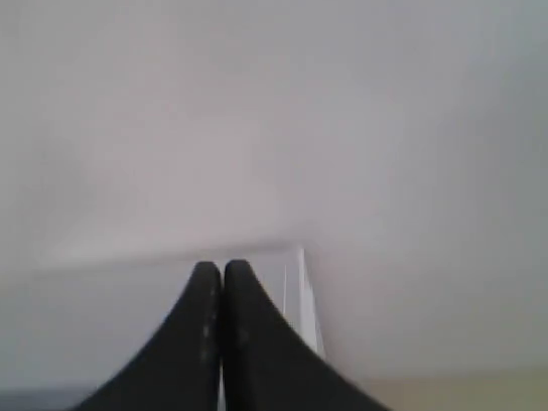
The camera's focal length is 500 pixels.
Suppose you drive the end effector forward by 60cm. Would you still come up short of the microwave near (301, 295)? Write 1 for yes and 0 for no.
0
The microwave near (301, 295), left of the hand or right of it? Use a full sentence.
To bring the tool in line with the microwave near (301, 295), nudge it right.
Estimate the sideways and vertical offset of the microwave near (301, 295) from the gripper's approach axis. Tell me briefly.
You'd move 8.2cm right and 22.6cm down.
